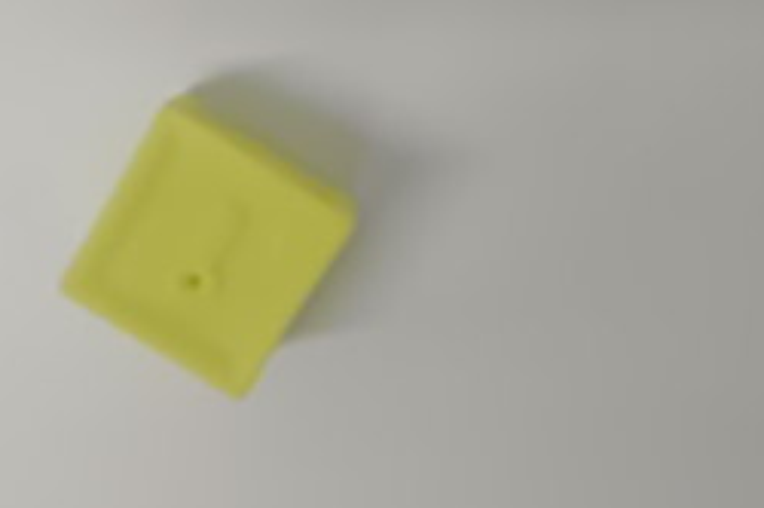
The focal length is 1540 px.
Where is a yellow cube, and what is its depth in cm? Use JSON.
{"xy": [218, 237], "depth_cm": 37.4}
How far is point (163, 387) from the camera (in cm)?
43.5
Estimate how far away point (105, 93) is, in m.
0.42
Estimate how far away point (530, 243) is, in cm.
42.3
